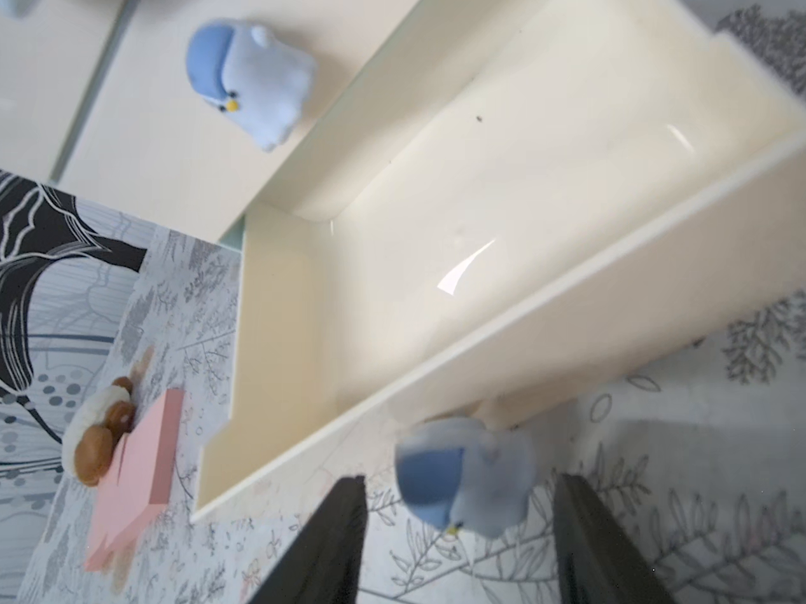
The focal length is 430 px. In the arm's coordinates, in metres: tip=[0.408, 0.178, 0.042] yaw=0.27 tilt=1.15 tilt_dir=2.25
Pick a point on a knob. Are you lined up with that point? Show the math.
Knob: pixel (466, 475)
Where the gripper would land if lowered straight down: (462, 499)
Offset right in the image ≈ 0.007 m
Offset up in the image ≈ 0.003 m
Image right, in the arm's axes = (cos(yaw), sin(yaw)) = (cos(0.27), sin(0.27)) = (0.964, 0.267)
Image up, in the arm's axes = (-sin(yaw), cos(yaw)) = (-0.267, 0.964)
Move = offset right × image right + offset up × image up = 0.007 × (0.964, 0.267) + 0.003 × (-0.267, 0.964) = (0.006, 0.005) m
Goal = tip + move = (0.408, 0.178) + (0.006, 0.005) = (0.414, 0.183) m
Distance to move = √(0.006² + 0.005²) = 0.008 m
Lined up (within 0.02 m)? 0.008 < 0.02, so yes
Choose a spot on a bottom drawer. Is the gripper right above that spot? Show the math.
Bottom drawer: pixel (483, 184)
Where the gripper would land if lowered straight down: (462, 499)
Offset right in the image ≈ -0.003 m
Offset up in the image ≈ 0.094 m
Image right, in the arm's axes = (cos(yaw), sin(yaw)) = (cos(0.27), sin(0.27)) = (0.964, 0.267)
Image up, in the arm's axes = (-sin(yaw), cos(yaw)) = (-0.267, 0.964)
Move = offset right × image right + offset up × image up = -0.003 × (0.964, 0.267) + 0.094 × (-0.267, 0.964) = (-0.028, 0.090) m
Goal = tip + move = (0.408, 0.178) + (-0.028, 0.090) = (0.380, 0.268) m
Distance to move = √((-0.028)² + 0.090²) = 0.094 m
Lined up (within 0.02 m)? 0.094 ≥ 0.02, so no
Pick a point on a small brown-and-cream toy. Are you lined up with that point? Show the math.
Small brown-and-cream toy: pixel (96, 432)
Where the gripper would land if lowered straight down: (462, 499)
Offset right in the image ≈ -0.422 m
Offset up in the image ≈ 0.057 m
Image right, in the arm's axes = (cos(yaw), sin(yaw)) = (cos(0.27), sin(0.27)) = (0.964, 0.267)
Image up, in the arm's axes = (-sin(yaw), cos(yaw)) = (-0.267, 0.964)
Move = offset right × image right + offset up × image up = -0.422 × (0.964, 0.267) + 0.057 × (-0.267, 0.964) = (-0.422, -0.058) m
Goal = tip + move = (0.408, 0.178) + (-0.422, -0.058) = (-0.014, 0.120) m
Distance to move = √((-0.422)² + (-0.058)²) = 0.426 m
Lined up (within 0.02 m)? 0.426 ≥ 0.02, so no
